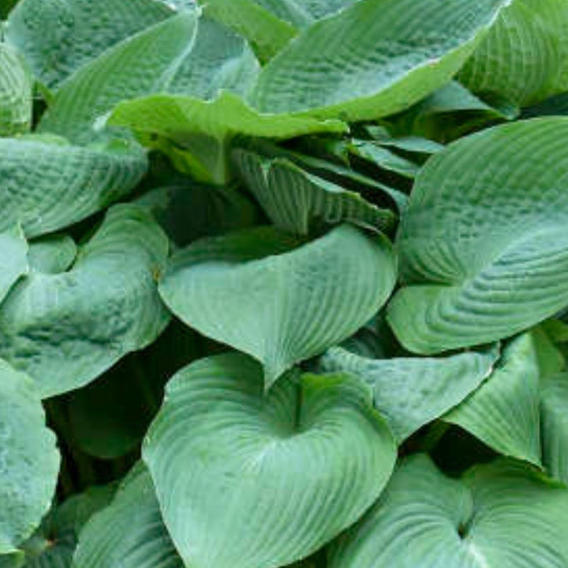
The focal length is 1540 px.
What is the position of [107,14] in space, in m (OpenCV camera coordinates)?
(-0.28, -0.43, 2.44)

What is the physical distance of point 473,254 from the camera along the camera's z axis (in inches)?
78.9

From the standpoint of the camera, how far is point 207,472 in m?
1.78

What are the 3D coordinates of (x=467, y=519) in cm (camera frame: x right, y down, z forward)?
(22, 29, 187)

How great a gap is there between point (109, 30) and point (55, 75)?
11 centimetres

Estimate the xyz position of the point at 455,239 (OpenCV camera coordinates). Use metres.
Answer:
(0.23, -0.06, 2.03)

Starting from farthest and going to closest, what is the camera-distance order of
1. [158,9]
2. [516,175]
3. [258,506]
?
[158,9]
[516,175]
[258,506]

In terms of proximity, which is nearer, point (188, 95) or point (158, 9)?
point (188, 95)

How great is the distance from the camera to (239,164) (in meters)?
2.08

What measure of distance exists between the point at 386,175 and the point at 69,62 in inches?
23.3

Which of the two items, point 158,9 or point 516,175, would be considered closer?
point 516,175

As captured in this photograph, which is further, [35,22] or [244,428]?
[35,22]

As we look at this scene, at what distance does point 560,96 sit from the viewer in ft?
7.69

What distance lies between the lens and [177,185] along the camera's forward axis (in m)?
2.20

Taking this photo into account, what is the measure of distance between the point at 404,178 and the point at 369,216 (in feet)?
0.50

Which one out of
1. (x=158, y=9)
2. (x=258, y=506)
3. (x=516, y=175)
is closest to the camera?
(x=258, y=506)

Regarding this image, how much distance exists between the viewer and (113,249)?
2048mm

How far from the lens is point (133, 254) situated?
6.68 feet

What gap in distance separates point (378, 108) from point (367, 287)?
0.25 metres

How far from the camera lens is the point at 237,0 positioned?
7.26ft

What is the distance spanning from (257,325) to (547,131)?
1.58 feet

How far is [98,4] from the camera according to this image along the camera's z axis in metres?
2.44

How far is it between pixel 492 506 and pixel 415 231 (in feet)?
1.28
